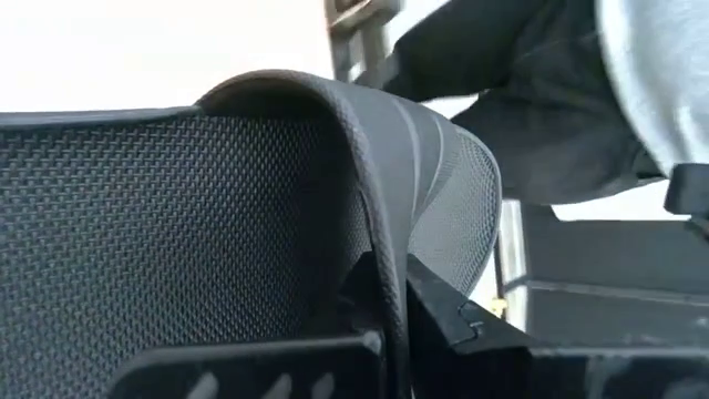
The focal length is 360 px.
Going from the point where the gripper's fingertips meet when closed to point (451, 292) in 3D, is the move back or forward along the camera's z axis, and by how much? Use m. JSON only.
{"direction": "back", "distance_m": 0.032}

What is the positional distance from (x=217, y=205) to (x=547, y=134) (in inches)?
24.17

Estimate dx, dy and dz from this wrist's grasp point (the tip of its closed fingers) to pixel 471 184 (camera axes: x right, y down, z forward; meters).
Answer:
(0.041, -0.028, 0.051)

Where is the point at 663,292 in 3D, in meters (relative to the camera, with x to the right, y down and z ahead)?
(1.330, 0.385, 1.544)

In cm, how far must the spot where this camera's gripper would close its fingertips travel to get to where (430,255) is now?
5.0

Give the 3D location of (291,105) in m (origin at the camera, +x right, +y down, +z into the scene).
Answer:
(-0.018, -0.027, 0.098)

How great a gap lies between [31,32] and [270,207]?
138 mm

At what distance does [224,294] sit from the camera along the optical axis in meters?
0.103

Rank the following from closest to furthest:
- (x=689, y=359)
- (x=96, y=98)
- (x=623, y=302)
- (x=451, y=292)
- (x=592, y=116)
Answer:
1. (x=689, y=359)
2. (x=451, y=292)
3. (x=96, y=98)
4. (x=592, y=116)
5. (x=623, y=302)

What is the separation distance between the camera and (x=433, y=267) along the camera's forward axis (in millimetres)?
156

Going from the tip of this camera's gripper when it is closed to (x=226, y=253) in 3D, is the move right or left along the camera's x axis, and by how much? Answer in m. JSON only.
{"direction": "left", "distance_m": 0.047}

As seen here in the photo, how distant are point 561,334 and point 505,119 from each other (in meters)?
1.710

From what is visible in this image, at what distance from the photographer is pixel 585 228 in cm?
169.3

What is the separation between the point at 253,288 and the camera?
0.348ft

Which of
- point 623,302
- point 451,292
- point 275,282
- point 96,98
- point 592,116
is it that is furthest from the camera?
point 623,302

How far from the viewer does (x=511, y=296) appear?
6.045 ft

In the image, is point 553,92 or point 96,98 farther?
point 553,92

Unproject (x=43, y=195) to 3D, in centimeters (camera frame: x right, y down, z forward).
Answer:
(-7.3, -0.2, 8.2)

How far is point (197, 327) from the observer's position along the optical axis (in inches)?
3.95

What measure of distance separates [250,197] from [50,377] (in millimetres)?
63

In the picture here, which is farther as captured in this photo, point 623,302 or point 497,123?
point 623,302

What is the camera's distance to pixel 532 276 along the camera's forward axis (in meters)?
1.916

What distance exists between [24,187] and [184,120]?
0.123ft

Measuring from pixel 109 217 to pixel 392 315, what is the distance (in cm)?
7.4

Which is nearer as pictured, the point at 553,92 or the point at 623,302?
the point at 553,92

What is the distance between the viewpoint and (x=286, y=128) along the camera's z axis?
0.103m

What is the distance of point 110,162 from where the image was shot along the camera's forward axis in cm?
8.8
